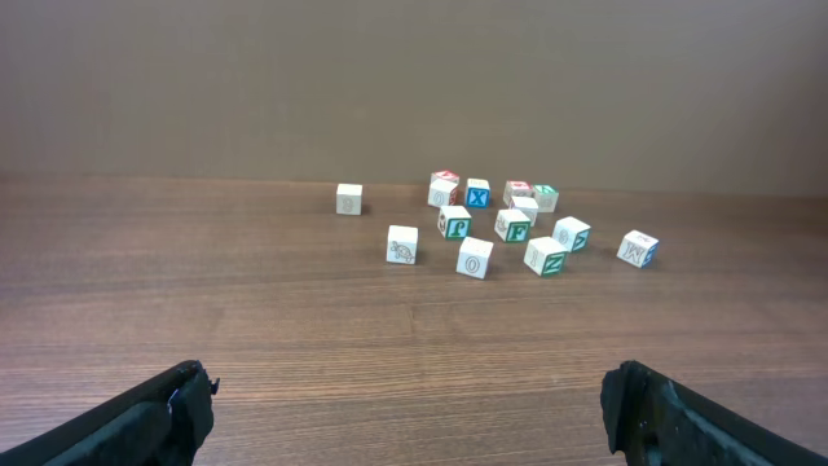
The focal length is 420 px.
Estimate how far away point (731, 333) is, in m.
0.403
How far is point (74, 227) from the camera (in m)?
0.453
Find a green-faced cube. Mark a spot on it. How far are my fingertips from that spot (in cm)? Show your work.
Where the fingertips would meet: pixel (411, 383), depth ≈ 9.5 cm
Green-faced cube: pixel (545, 258), depth ≈ 44.7 cm
Forward = object depth - fingertip depth = 44.7 - 9.5 = 35.2 cm
Right of the fingertips ≈ 13.9 cm
Down from the fingertips ≈ -0.8 cm
Total distance = √(forward² + right² + down²) = √(35.2² + 13.9² + (-0.8)²) = 37.9 cm
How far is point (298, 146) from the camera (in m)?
0.596
